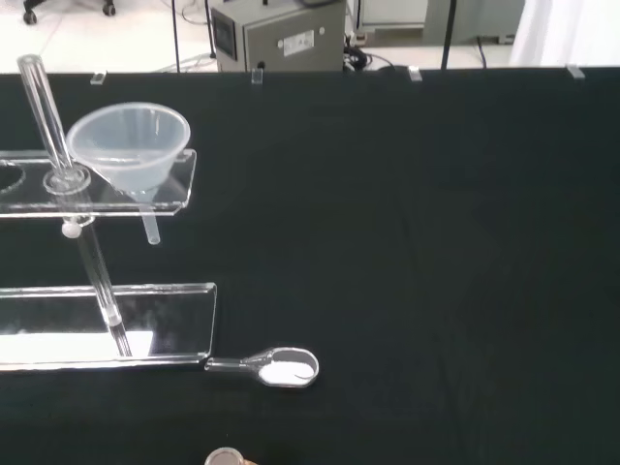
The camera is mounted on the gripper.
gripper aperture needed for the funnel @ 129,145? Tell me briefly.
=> Side to side, the width of the funnel @ 129,145 is about 7.9 cm.
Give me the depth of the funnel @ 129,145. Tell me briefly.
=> The funnel @ 129,145 lies at roughly 47.9 cm from the camera.
